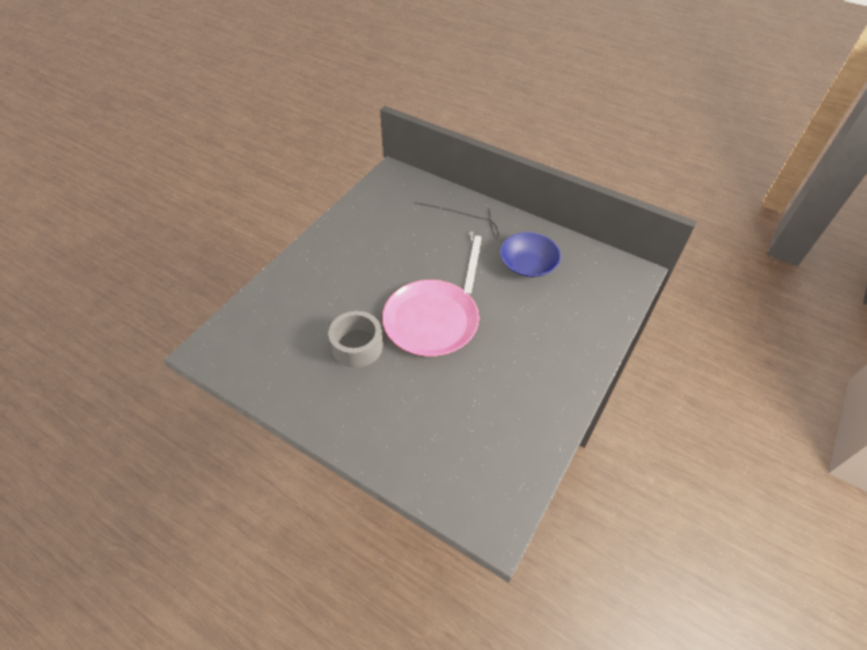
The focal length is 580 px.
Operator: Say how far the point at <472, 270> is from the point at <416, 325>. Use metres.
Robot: 0.184 m
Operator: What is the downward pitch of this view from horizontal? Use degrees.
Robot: 53°
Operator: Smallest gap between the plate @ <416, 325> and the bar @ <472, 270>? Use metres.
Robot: 0.013 m
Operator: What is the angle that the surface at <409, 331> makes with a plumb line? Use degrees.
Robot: 90°
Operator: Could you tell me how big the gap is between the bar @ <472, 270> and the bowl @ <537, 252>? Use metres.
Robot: 0.054 m
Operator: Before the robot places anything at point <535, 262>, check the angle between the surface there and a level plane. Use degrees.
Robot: 1°
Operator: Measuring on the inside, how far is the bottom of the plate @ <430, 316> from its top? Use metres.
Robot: 0.014 m
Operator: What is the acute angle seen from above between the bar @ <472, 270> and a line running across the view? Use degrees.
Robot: 80°
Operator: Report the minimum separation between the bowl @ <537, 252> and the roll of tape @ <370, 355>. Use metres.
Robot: 0.297 m
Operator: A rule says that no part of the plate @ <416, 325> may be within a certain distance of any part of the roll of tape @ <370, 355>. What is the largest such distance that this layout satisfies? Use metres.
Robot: 0.012 m
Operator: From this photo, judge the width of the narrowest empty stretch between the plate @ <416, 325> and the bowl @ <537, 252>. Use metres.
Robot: 0.105 m
